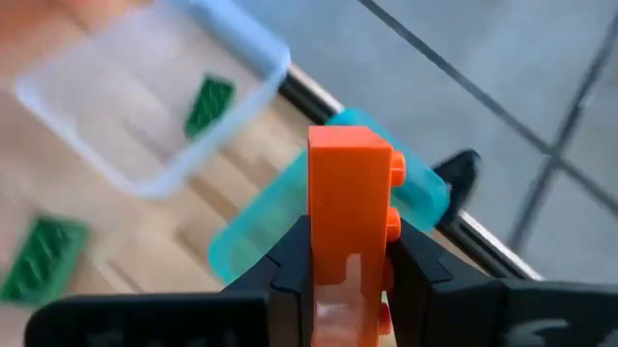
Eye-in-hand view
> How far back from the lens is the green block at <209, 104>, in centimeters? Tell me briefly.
Roughly 30.4 cm.
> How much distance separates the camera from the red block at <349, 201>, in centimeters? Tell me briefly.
The red block at <349, 201> sits about 7.9 cm away.
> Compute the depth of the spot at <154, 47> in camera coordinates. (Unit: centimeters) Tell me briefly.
That's 33.3 cm.
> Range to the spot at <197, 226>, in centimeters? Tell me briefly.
Roughly 28.5 cm from the viewpoint.
